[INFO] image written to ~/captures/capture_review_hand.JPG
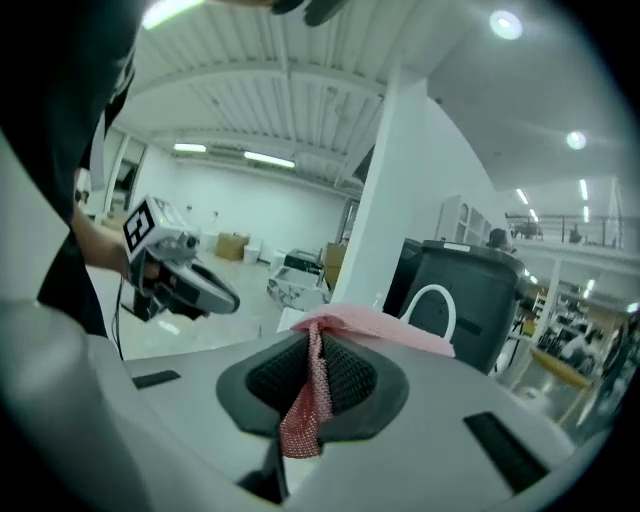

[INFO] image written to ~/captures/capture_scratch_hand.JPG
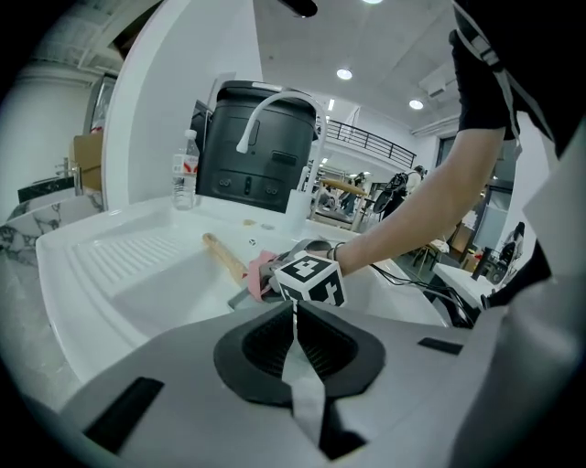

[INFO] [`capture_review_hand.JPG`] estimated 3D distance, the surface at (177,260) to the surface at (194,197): 5.565m
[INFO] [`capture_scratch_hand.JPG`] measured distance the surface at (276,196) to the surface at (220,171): 0.305m
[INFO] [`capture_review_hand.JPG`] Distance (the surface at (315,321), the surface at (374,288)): 0.738m
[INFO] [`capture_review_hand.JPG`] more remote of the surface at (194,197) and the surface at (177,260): The surface at (194,197)
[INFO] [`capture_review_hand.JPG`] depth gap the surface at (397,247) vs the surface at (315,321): 0.644m
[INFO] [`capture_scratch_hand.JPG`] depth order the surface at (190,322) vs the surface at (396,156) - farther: The surface at (396,156)
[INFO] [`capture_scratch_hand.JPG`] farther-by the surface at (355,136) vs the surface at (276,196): 3.825m
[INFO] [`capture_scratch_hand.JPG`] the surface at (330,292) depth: 0.162m
